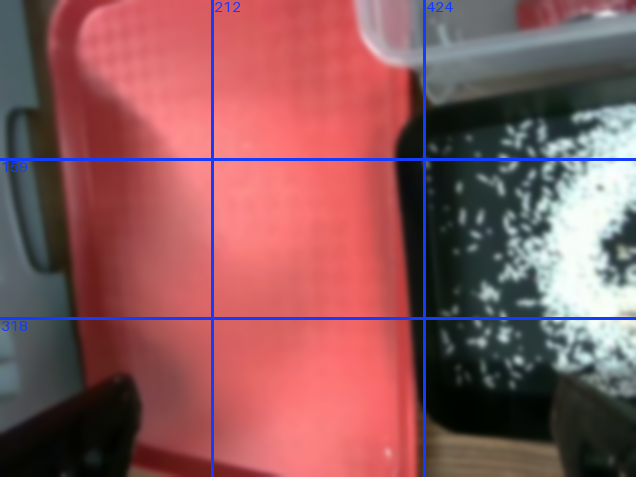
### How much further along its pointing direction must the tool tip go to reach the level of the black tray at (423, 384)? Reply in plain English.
The along-axis distance from the fingertips to the black tray at (423, 384) works out to 12.6 centimetres.

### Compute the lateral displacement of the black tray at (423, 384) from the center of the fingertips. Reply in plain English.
To line the gripper up with the black tray at (423, 384), it needs to move 4.6 centimetres to the right.

